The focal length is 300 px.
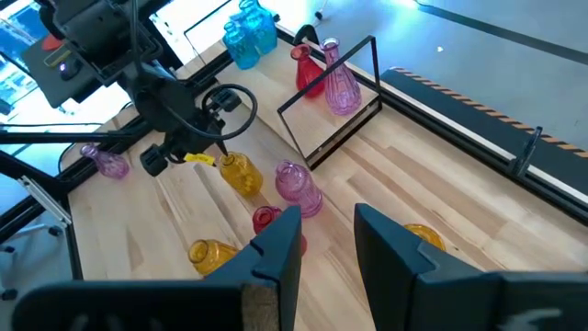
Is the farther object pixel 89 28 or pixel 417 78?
pixel 417 78

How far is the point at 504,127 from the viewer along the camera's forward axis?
55.97 inches

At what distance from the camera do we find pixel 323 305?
1.507ft

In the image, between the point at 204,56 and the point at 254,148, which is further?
the point at 204,56

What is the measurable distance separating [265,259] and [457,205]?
0.490 meters

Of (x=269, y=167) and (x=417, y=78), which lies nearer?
(x=269, y=167)

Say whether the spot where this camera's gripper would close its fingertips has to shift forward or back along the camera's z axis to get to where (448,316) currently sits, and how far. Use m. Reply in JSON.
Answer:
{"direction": "back", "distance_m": 0.060}

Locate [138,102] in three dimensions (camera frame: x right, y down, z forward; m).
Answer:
(-0.180, -0.070, 0.328)

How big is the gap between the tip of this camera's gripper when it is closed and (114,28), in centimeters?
37.5

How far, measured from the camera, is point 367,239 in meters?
0.088

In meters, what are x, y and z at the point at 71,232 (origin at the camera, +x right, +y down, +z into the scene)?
(-0.550, 0.160, 0.707)

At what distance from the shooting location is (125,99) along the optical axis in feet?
3.150

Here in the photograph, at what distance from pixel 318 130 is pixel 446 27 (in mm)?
1815

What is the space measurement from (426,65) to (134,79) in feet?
5.988

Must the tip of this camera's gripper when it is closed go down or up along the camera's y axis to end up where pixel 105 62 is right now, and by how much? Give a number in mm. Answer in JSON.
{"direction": "up", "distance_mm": 141}

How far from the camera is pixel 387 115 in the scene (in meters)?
0.613

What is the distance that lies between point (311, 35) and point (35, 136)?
0.716 meters

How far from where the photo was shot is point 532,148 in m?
0.451

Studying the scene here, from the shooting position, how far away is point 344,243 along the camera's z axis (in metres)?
0.501

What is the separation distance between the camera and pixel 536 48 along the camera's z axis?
162.6 centimetres

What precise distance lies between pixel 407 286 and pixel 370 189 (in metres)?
0.487

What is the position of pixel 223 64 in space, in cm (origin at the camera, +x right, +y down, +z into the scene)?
(-22.7, -29.6, 87.6)

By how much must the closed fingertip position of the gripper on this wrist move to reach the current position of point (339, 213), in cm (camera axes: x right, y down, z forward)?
(5.8, 6.7, 42.3)

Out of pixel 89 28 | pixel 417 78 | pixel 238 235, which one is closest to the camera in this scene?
pixel 89 28

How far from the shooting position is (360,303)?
0.445m

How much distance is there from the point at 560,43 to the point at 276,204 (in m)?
1.908

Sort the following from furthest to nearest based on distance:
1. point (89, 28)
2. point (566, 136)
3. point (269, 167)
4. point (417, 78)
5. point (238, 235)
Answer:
point (417, 78) → point (566, 136) → point (269, 167) → point (238, 235) → point (89, 28)
